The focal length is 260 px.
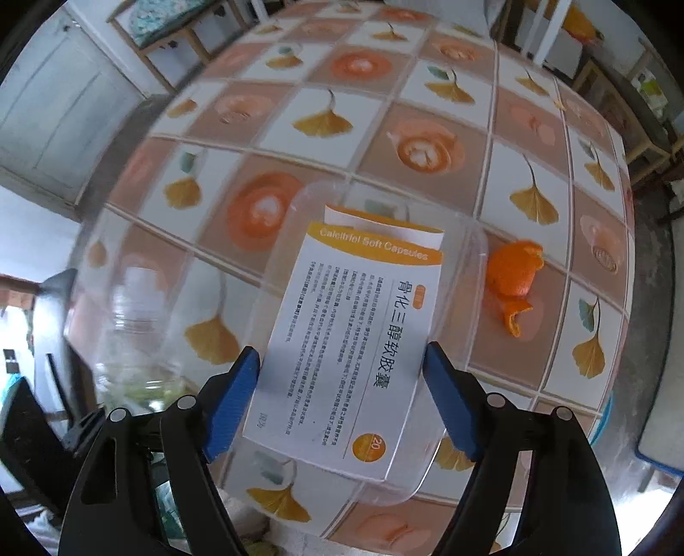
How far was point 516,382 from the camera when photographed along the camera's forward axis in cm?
16.0

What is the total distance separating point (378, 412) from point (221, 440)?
73 millimetres

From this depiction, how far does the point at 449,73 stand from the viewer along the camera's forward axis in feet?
0.707

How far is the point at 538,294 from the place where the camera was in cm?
16.8

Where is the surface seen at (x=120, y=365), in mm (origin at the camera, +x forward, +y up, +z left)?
(190, -87, 226)

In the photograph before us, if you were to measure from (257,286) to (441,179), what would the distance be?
0.556 feet

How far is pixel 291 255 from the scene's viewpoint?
19.4 centimetres

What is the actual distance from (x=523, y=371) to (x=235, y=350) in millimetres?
226

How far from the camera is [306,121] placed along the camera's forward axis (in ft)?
0.710

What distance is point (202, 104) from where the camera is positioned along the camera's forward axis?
240 millimetres

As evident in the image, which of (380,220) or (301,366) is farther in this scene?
(380,220)

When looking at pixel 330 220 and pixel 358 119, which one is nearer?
pixel 330 220

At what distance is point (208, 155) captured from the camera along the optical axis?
0.222 m

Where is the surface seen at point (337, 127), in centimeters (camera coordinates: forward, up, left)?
(21.1, 14.1, 0.2)

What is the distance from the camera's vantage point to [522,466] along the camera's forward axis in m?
0.132

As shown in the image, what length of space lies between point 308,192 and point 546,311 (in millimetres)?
221

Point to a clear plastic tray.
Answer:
[385,483]

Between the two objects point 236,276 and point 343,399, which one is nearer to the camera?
point 343,399
